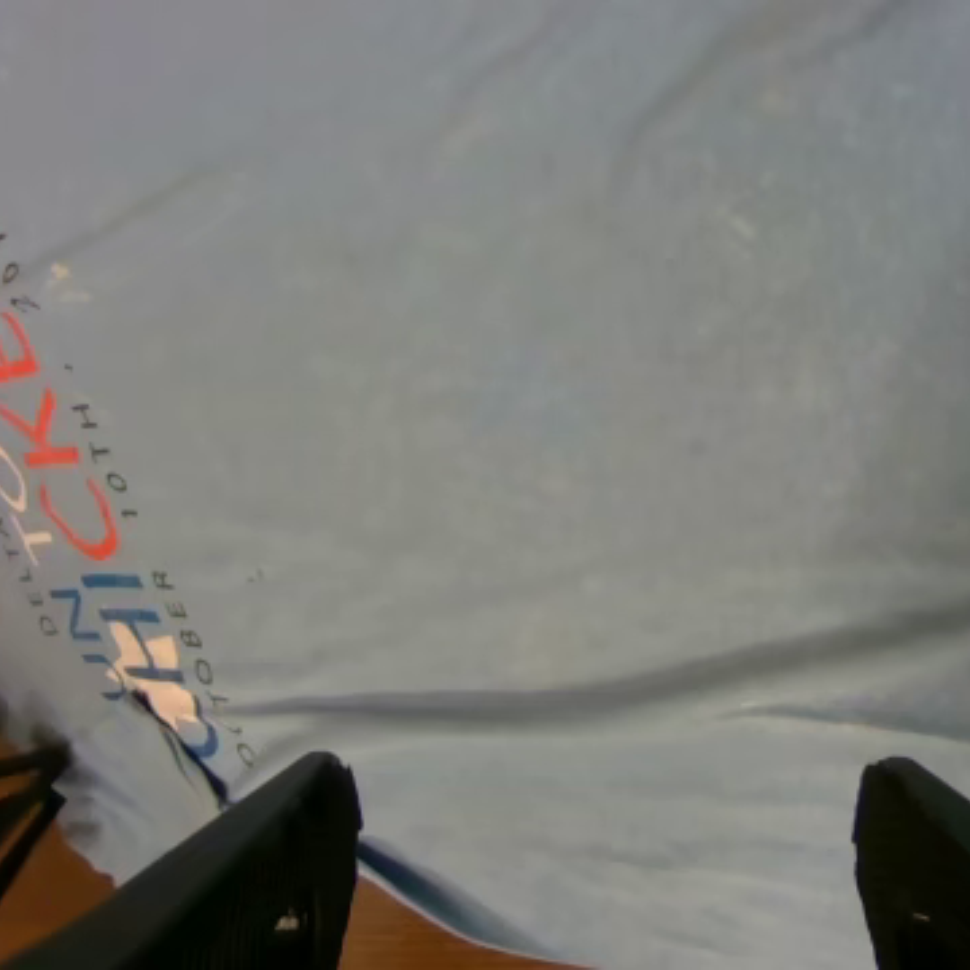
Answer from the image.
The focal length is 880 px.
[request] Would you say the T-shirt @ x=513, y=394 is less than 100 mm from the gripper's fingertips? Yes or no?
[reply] No.
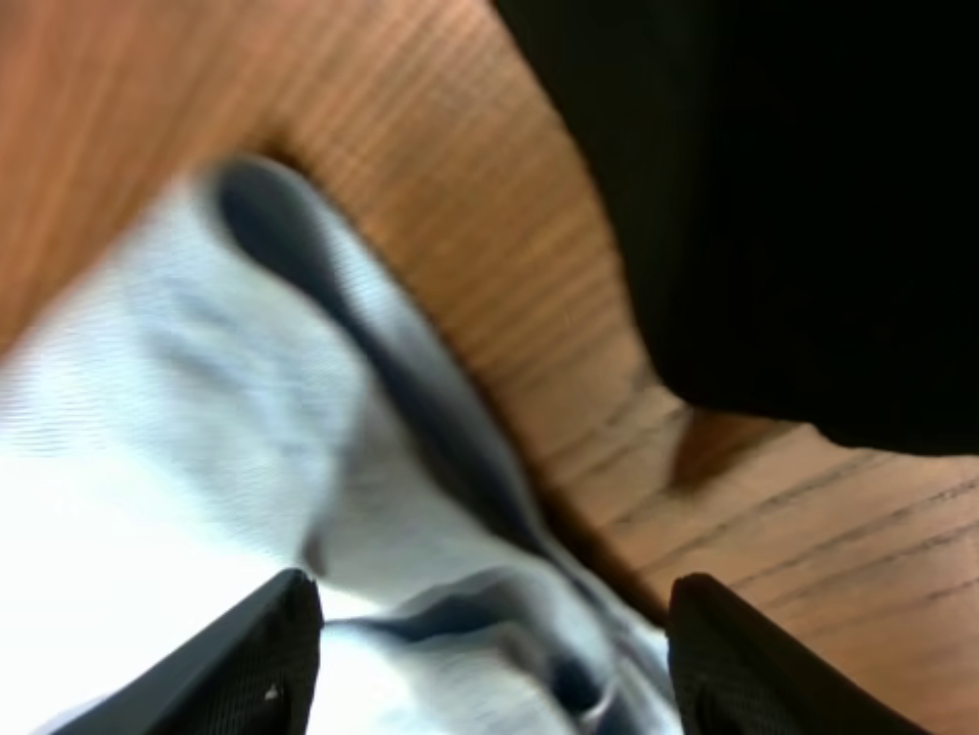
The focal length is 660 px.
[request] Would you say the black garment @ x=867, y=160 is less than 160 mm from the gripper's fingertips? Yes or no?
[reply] Yes.
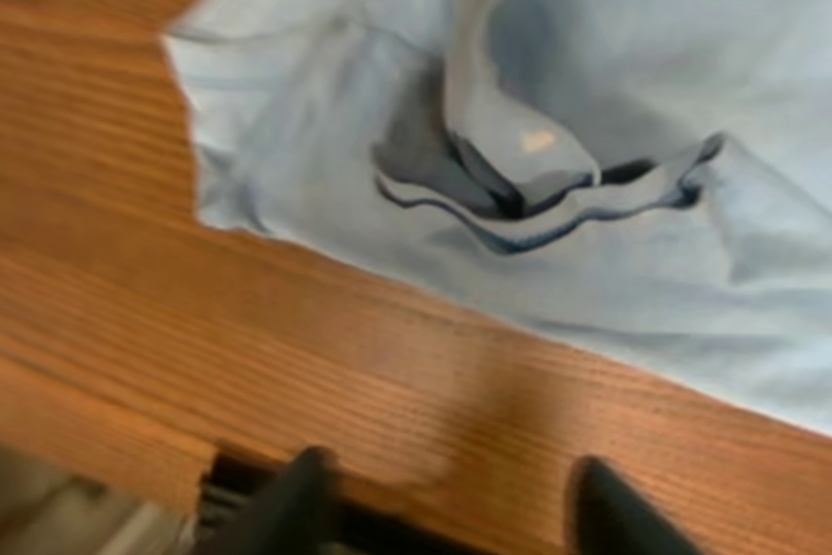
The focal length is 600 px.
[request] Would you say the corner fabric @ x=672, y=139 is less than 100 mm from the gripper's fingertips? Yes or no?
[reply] No.
